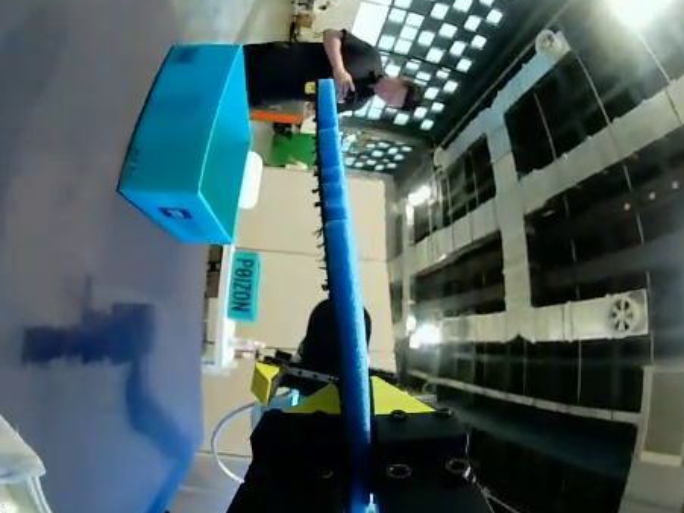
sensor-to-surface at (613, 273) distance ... 9.4 feet
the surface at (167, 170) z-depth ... 1.3 feet
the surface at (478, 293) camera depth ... 17.4 feet
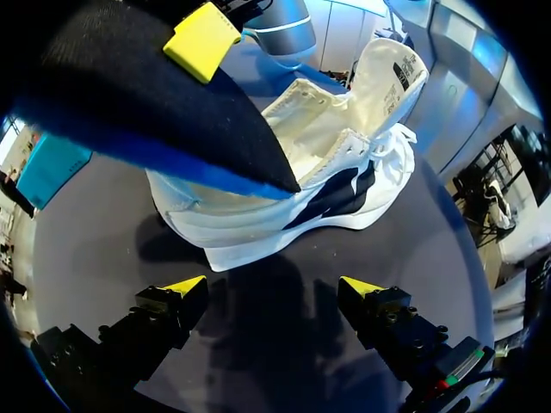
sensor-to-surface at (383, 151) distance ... 0.4 feet
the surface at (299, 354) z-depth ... 0.4 feet
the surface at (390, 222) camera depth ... 0.6 feet
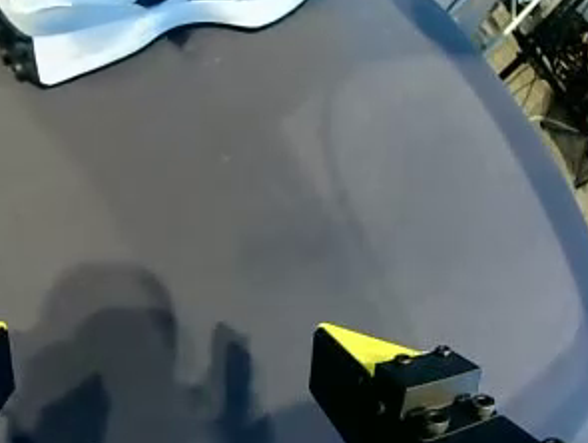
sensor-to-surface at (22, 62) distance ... 0.7 feet
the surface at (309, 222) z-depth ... 0.9 feet
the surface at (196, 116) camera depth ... 0.8 feet
